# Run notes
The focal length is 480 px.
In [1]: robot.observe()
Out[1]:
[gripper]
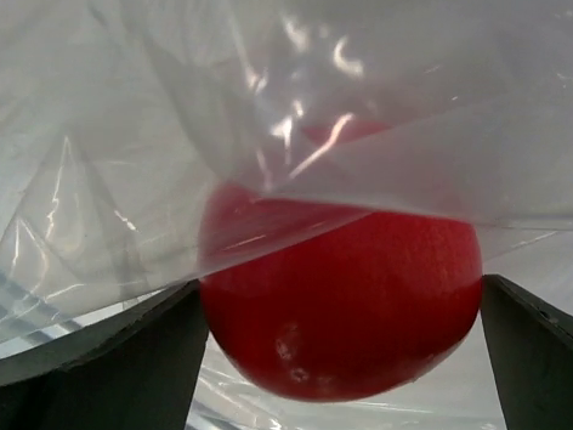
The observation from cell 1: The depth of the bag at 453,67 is 0.156 meters.
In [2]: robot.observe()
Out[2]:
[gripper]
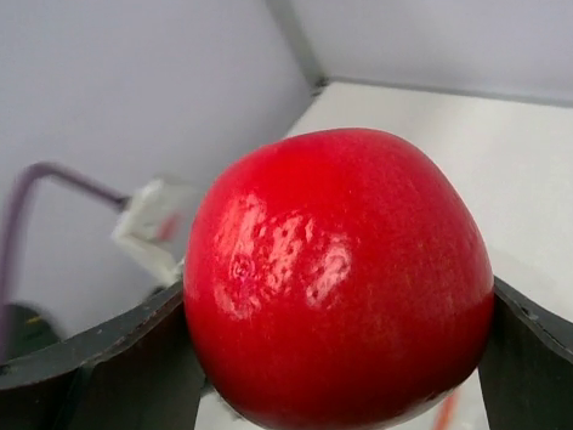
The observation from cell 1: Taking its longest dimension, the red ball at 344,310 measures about 0.074 meters.
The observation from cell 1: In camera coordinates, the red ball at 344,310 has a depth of 0.115 meters.
